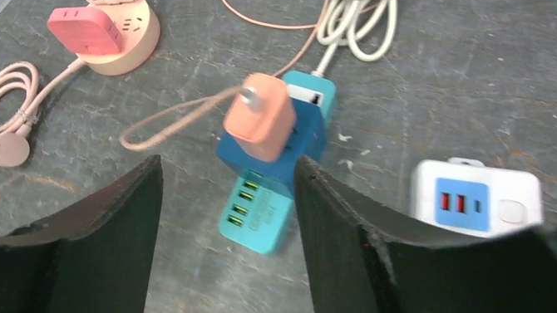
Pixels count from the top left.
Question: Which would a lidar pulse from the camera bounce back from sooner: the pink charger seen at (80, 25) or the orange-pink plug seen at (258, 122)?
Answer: the orange-pink plug

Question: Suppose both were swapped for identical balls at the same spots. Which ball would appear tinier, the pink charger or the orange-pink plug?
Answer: the pink charger

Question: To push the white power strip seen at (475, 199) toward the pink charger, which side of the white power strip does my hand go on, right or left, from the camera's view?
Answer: right

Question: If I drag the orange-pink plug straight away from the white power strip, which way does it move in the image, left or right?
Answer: left

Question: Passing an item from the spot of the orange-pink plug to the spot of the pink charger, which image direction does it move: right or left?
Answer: left

